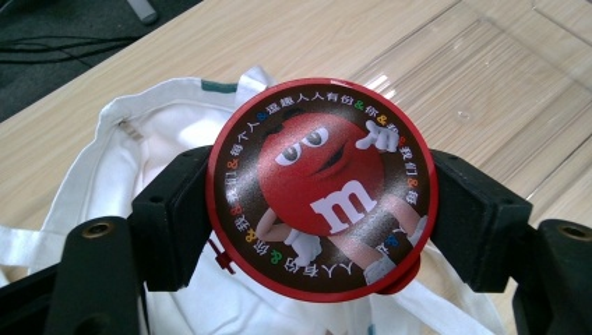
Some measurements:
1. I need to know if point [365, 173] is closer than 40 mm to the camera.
No.
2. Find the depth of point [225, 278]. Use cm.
The depth is 27.9 cm.
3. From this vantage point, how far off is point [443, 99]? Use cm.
33.3 cm or so.
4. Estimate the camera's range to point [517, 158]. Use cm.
Point [517, 158] sits about 30.5 cm away.
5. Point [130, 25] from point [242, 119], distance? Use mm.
About 1479 mm, straight-line.
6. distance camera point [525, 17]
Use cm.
The depth is 36.3 cm.
